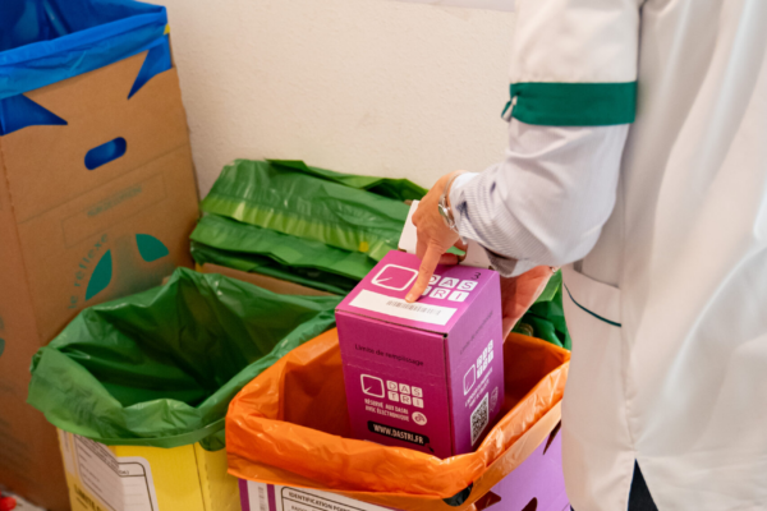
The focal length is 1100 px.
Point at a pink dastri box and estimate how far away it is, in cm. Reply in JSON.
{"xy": [423, 357], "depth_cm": 153.6}
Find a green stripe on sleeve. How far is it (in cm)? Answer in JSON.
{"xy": [574, 104], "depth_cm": 114.0}
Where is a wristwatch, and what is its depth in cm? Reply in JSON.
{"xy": [445, 206], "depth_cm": 134.4}
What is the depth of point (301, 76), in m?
2.238
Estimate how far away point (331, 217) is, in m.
2.178
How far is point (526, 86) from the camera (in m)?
1.166
